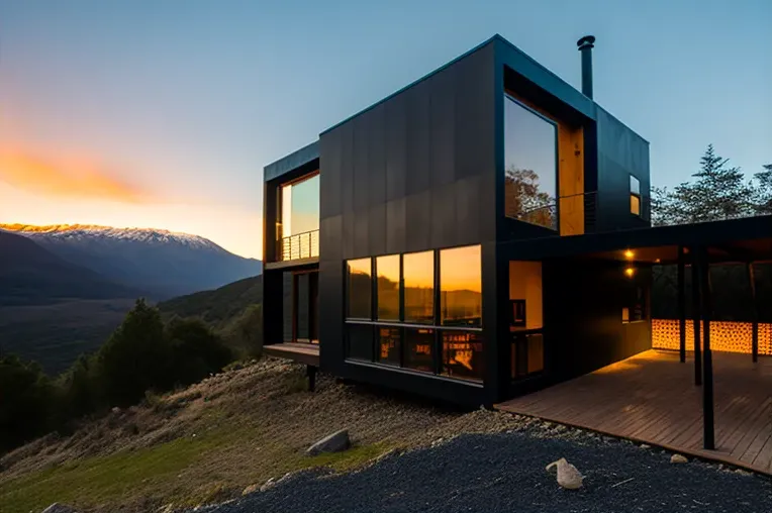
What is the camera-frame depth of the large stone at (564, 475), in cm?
329.7
